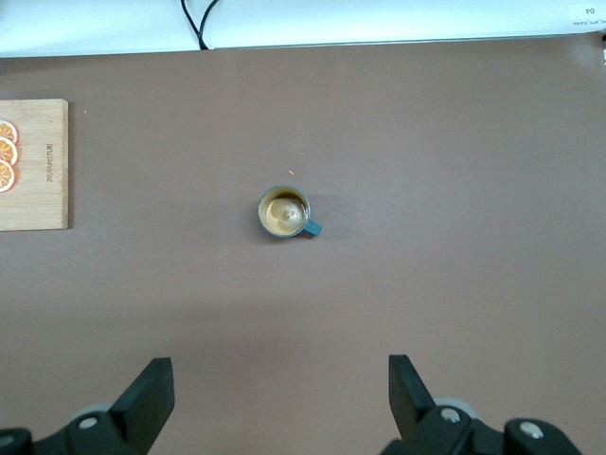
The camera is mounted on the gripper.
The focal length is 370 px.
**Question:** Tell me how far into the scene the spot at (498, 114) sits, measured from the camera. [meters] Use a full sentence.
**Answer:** The spot at (498, 114) has a depth from the camera of 0.675 meters.

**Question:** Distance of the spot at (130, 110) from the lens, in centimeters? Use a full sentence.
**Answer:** The depth of the spot at (130, 110) is 68.0 centimeters.

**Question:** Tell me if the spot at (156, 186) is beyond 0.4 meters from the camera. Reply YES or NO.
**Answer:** YES.

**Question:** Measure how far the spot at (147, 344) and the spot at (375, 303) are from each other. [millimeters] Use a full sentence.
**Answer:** Between the spot at (147, 344) and the spot at (375, 303), the distance is 417 millimeters.

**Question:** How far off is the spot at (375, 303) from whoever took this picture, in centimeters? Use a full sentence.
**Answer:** The spot at (375, 303) sits 65.8 centimeters from the camera.

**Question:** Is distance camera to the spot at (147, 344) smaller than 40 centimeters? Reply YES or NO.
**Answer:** NO.

